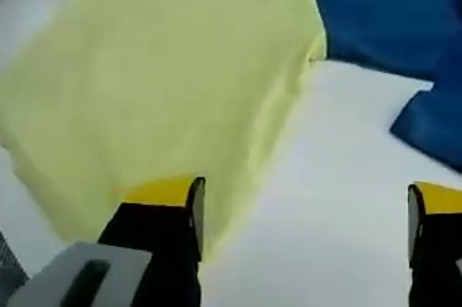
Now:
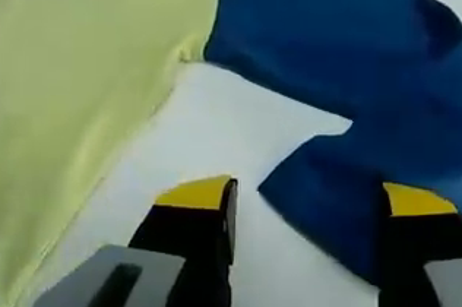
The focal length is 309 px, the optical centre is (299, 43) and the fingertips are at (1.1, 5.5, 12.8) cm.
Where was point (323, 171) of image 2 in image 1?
[427, 112]
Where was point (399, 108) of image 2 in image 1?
[461, 69]
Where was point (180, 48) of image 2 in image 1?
[308, 52]
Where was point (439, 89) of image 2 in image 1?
out of view
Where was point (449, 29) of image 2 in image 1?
out of view
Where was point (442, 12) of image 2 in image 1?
out of view
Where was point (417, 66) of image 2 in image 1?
out of view
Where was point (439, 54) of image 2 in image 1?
out of view
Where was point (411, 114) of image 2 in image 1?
out of view
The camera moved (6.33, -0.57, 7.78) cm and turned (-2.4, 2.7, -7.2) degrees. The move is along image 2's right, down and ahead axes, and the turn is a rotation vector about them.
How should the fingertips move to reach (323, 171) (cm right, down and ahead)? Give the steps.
In image 1: (427, 112)
Lens distortion: too large to triangulate
Depth ≈ 12.6 cm
Right of the camera ≈ 1.0 cm
Down from the camera ≈ 5.6 cm
Offset = (right, down, depth) - fingertips = (1.0, 5.6, 12.6) - (1.1, 5.5, 12.8) = (-0.1, 0.1, -0.2) cm
Would closing now pinch that exact spot? yes
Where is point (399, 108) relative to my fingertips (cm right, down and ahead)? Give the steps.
In image 1: (461, 69)
Lens distortion: too large to triangulate
Depth ≈ 14.7 cm
Right of the camera ≈ 5.0 cm
Down from the camera ≈ 3.3 cm
Offset = (right, down, depth) - fingertips = (5.0, 3.3, 14.7) - (1.1, 5.5, 12.8) = (3.9, -2.2, 1.9) cm
Would closing now pinch that exact spot? no
